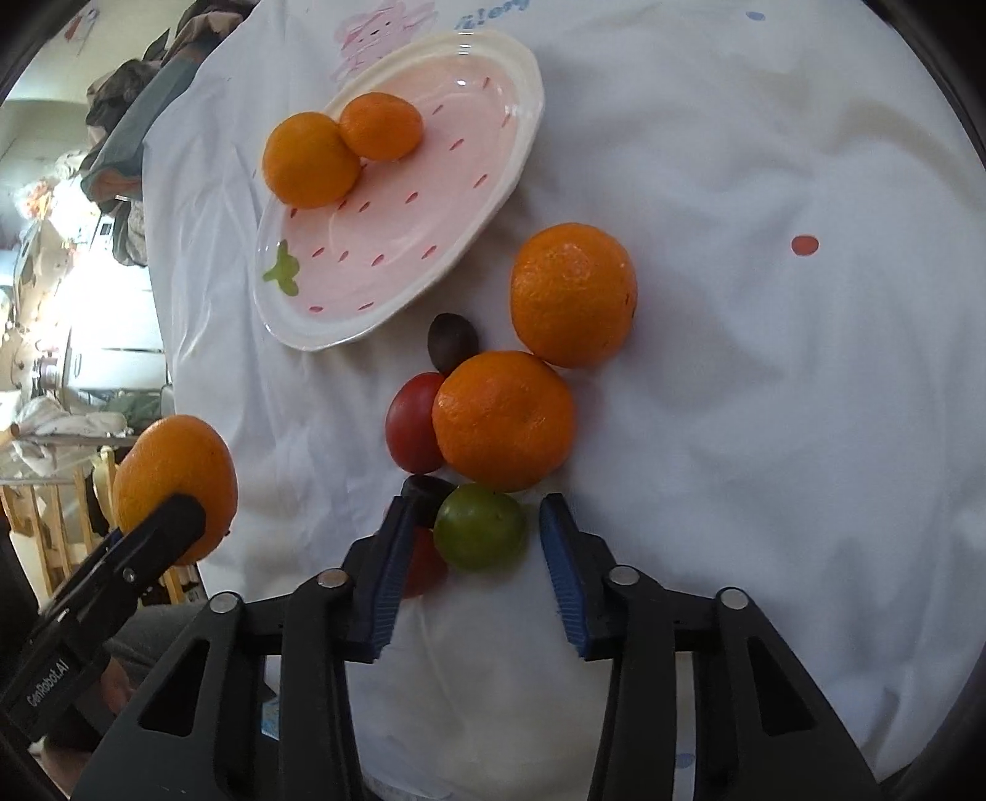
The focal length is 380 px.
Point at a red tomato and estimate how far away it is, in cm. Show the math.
Pixel: (408, 429)
Opposite edges: (414, 377), (414, 473)
Size in the image = 473 - 377 = 96 px
Real size ≈ 3.6 cm
Distance from the camera = focal length × real size / size in the image = 380 × 3.6 / 96 = 14.2 cm
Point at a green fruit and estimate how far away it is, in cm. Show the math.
Pixel: (480, 527)
Opposite edges: (437, 516), (523, 546)
Size in the image = √((523 - 437)² + (546 - 516)²) = 91 px
Real size ≈ 2.9 cm
Distance from the camera = focal length × real size / size in the image = 380 × 2.9 / 91 = 12.1 cm
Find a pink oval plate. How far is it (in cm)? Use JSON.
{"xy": [333, 271], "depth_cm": 19.1}
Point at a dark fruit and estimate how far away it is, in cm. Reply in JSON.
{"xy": [453, 340], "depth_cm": 13.8}
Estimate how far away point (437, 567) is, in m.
0.130
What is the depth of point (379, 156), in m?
0.159
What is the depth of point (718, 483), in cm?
8.8
